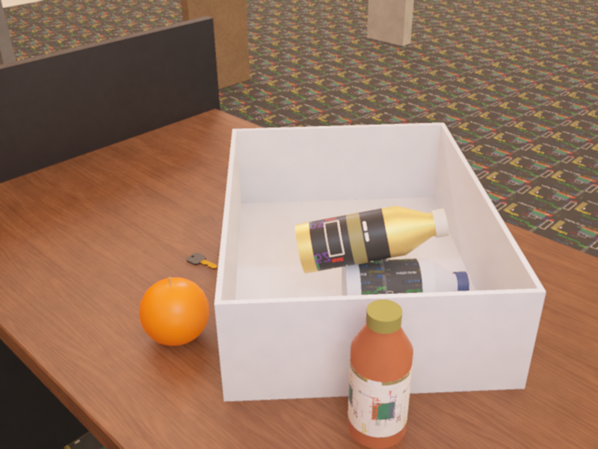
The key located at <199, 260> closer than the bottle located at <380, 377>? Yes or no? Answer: no
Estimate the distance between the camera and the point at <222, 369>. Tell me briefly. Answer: Close to 25.0 inches.
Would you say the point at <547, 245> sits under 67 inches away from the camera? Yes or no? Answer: yes
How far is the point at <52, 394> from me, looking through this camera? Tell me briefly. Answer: Roughly 51.0 inches.
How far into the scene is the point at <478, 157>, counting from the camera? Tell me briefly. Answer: Close to 99.3 inches.
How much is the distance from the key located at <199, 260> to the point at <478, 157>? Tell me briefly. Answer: Best guess: 73.6 inches.
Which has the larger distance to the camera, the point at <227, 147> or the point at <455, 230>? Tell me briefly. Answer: The point at <227, 147> is deeper.
